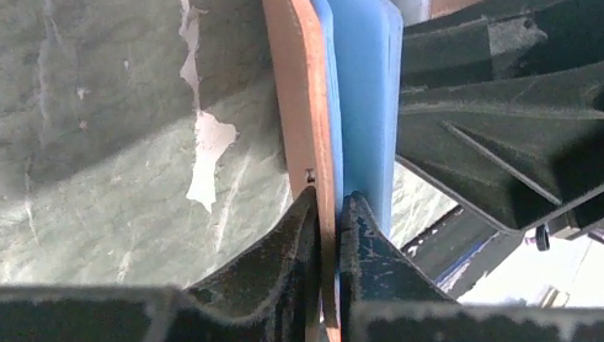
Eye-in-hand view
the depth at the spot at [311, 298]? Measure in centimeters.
It's roughly 10.0 centimeters from the lens.
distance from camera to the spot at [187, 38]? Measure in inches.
Around 6.0 inches.
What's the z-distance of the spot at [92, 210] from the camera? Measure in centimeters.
The spot at [92, 210] sits about 16.0 centimeters away.
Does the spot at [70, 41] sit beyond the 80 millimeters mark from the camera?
Yes.
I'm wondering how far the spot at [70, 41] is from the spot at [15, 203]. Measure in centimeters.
I get 4.4 centimeters.
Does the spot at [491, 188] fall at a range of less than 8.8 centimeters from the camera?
No.
